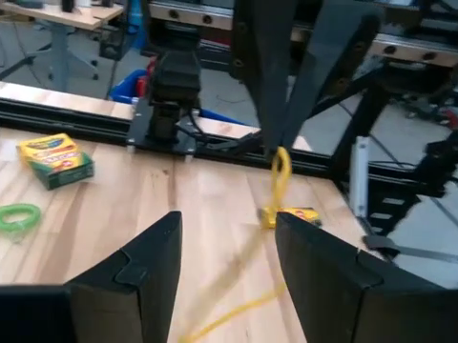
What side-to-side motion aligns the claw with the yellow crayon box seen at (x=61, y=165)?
left by 216 mm

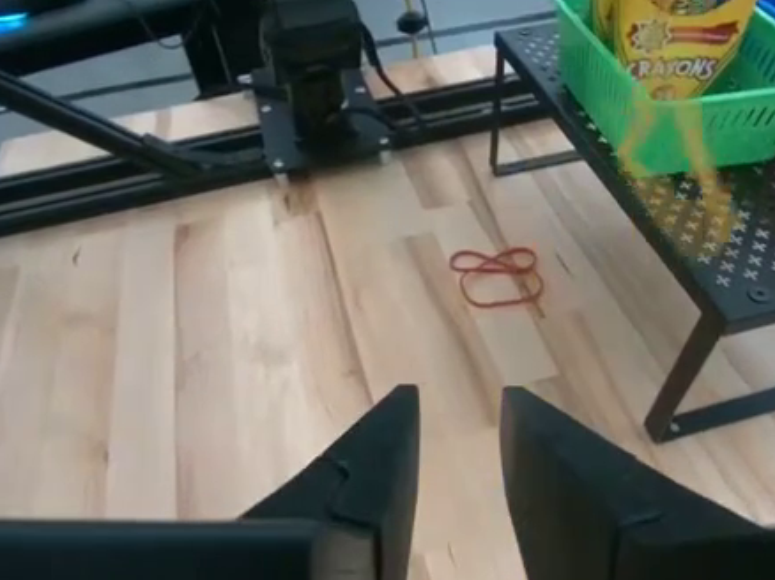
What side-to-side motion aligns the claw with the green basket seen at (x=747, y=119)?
right by 165 mm

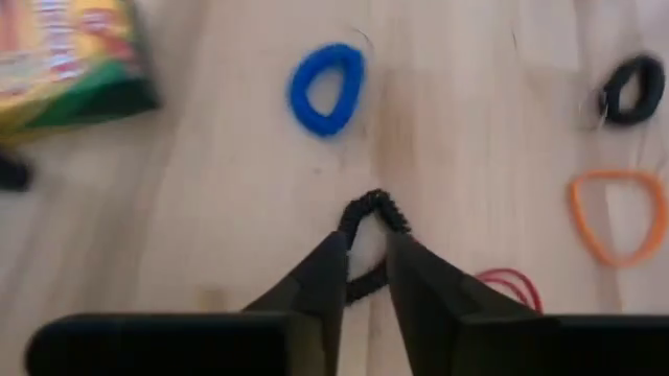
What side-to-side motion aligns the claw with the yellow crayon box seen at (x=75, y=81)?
left by 128 mm

